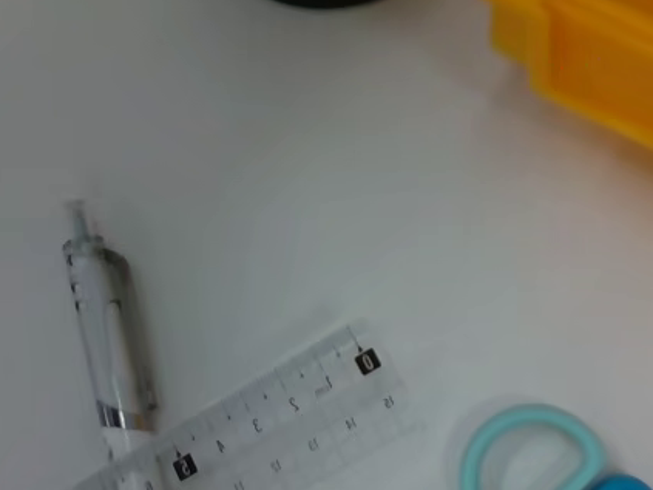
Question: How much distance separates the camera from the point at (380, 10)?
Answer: About 0.26 m.

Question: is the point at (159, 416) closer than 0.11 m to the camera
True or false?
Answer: False.

